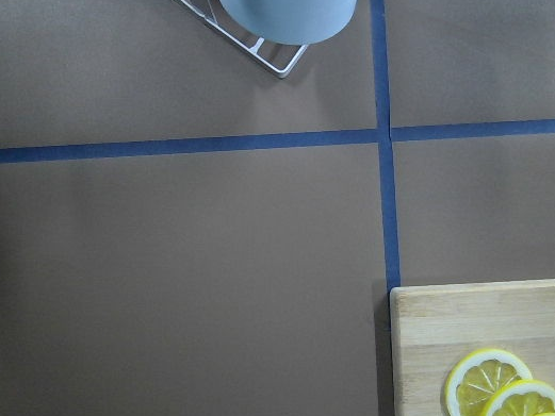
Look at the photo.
the surface at (84, 275) to the surface at (345, 413) straight line:
20 centimetres
depth of the surface at (524, 43):
34 centimetres
the surface at (345, 413) camera range:
34 centimetres
the surface at (390, 131) camera range:
34 centimetres
